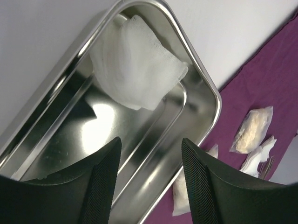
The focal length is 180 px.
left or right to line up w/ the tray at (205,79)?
right
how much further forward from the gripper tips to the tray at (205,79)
5.7 cm
